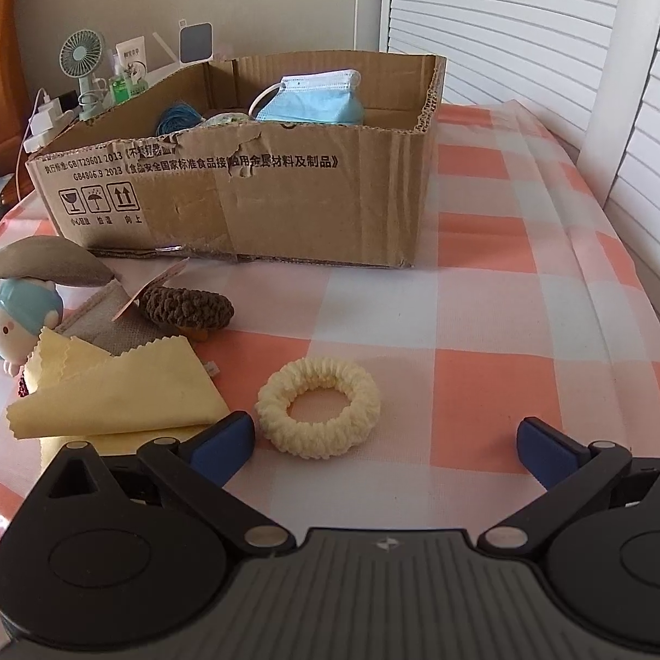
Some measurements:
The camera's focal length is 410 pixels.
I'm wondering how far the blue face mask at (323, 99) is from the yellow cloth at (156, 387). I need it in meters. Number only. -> 0.232
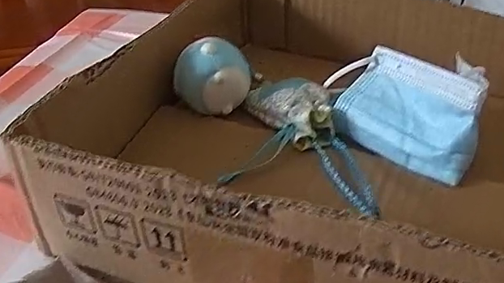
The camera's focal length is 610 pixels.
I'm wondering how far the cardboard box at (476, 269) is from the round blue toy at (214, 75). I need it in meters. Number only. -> 0.210
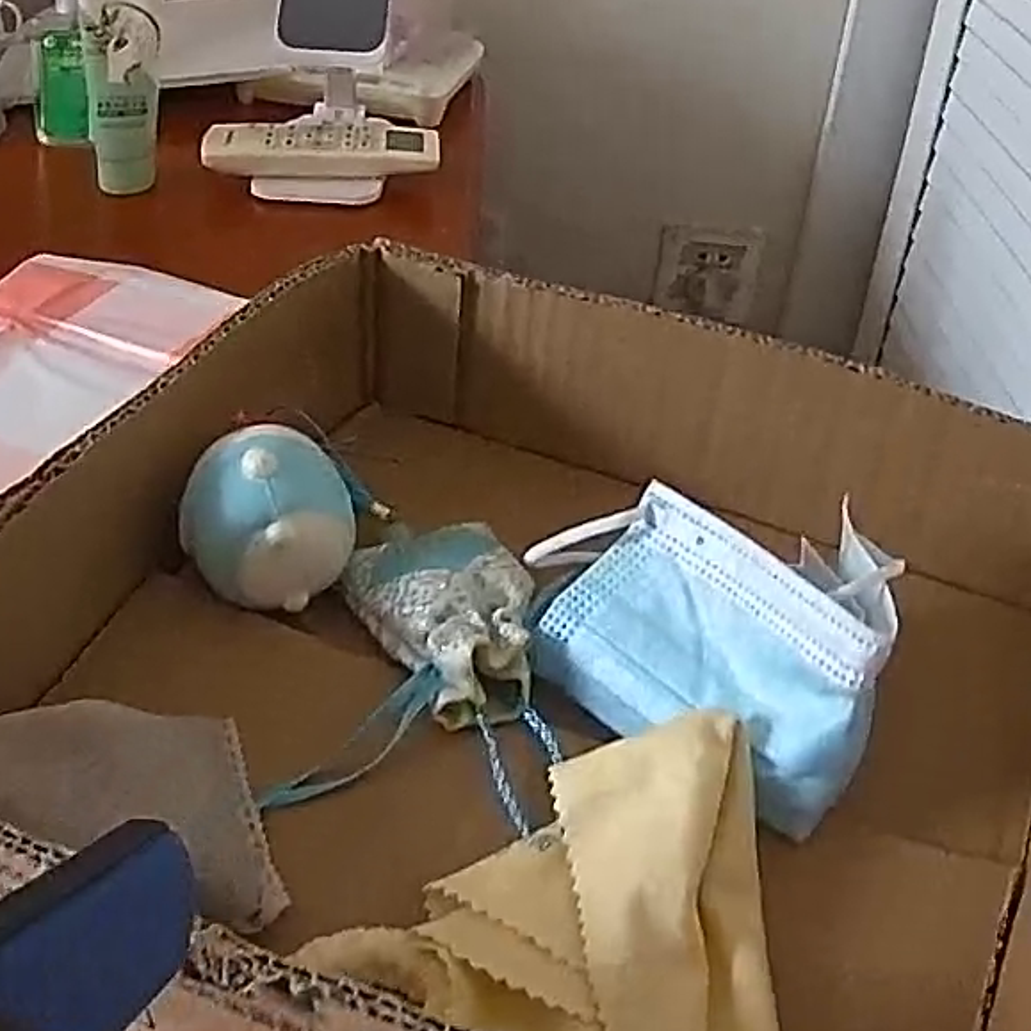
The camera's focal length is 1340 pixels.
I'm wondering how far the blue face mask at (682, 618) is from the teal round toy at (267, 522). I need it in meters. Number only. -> 0.107
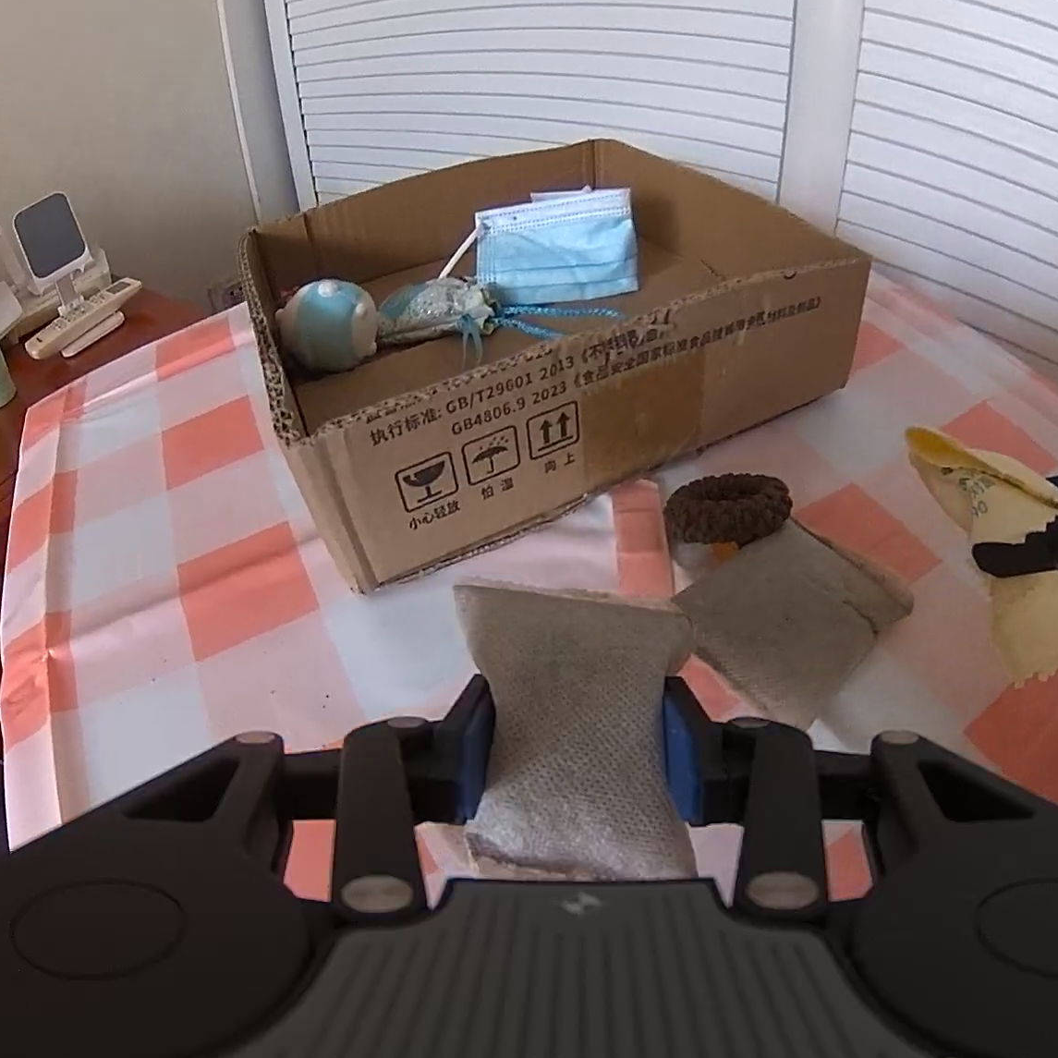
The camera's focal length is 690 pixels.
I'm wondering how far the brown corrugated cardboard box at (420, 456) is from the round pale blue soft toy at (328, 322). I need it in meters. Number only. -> 0.127
